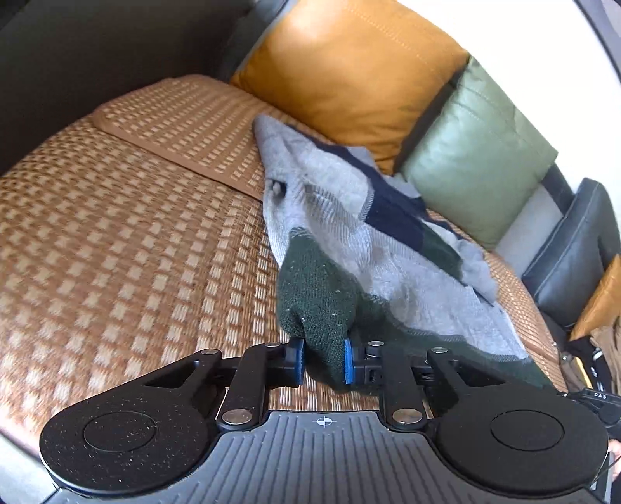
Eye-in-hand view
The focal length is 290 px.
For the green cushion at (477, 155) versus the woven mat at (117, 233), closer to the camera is the woven mat.
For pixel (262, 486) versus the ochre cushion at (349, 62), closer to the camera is pixel (262, 486).
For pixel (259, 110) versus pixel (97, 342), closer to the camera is pixel (97, 342).
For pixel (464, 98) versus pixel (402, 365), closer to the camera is pixel (402, 365).
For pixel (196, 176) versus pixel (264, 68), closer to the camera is pixel (196, 176).
